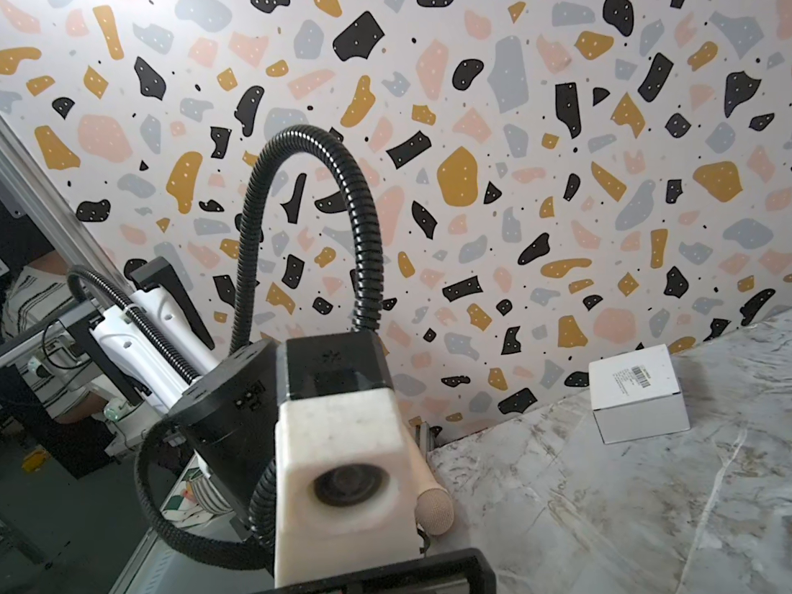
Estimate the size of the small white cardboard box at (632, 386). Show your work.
Physical span ≈ 9.6 cm
Opposite edges: (624, 354), (646, 437)
Span in the image = √((646 − 624)² + (437 − 354)²) = 86 px
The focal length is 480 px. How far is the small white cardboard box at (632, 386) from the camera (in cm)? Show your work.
Distance from the camera = focal length × physical span ÷ span in the image = 480 × 9.6 ÷ 86 = 53.6 cm
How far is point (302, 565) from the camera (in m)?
0.161
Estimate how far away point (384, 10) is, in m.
0.539
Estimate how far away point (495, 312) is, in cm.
68.7
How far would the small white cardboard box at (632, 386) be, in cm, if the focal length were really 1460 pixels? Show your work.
Distance from the camera = focal length × physical span ÷ span in the image = 1460 × 9.6 ÷ 86 = 163.0 cm
